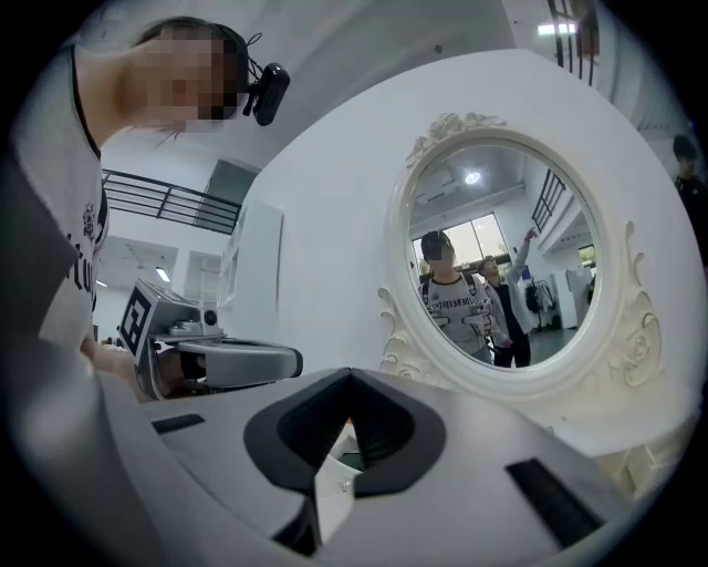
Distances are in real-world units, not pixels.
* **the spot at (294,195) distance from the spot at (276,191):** 58.8 centimeters
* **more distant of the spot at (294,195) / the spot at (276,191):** the spot at (276,191)
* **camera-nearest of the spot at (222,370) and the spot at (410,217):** the spot at (222,370)
